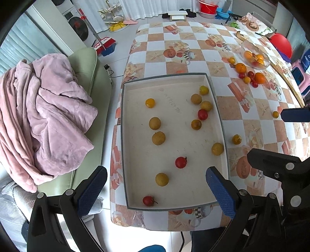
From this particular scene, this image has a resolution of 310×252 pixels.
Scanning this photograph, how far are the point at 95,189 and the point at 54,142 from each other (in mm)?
450

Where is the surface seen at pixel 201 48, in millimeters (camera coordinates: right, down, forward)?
(158, -290, 318)

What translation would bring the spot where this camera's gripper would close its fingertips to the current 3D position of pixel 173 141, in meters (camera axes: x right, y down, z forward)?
(0.037, -0.016, 0.122)

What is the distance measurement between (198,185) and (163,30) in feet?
1.871

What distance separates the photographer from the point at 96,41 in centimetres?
146.7

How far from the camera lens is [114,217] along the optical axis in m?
0.232

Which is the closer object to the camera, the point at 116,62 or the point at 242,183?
the point at 242,183

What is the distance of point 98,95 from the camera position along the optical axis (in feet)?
2.264

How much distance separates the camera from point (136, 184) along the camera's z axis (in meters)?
0.242

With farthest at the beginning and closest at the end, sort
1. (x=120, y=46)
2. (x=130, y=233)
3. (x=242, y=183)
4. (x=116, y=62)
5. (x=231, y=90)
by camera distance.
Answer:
1. (x=120, y=46)
2. (x=116, y=62)
3. (x=130, y=233)
4. (x=231, y=90)
5. (x=242, y=183)

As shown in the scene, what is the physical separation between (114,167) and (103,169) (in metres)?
0.183

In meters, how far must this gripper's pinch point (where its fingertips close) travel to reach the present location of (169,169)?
0.121

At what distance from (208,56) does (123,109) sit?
31.4 cm

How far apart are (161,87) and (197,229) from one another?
1.190 feet

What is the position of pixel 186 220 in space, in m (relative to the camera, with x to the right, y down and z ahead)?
(0.068, 0.198, 0.209)

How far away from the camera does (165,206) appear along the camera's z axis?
0.221 metres

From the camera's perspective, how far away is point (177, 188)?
228 mm

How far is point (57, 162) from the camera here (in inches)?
13.96

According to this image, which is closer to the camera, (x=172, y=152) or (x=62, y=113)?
(x=172, y=152)

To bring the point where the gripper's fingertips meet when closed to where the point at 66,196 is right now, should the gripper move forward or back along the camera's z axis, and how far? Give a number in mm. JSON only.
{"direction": "back", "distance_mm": 75}

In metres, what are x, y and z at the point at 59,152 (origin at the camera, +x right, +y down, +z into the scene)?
(-0.400, 0.081, 0.370)

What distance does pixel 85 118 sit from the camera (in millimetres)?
463

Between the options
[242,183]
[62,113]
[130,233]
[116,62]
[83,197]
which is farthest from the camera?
[116,62]

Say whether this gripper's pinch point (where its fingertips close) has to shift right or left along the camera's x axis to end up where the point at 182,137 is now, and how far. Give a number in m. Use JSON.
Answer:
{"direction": "right", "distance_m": 0.057}

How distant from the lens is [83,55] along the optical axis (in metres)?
0.531

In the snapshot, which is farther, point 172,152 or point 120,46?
point 120,46

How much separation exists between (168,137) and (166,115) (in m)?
0.049
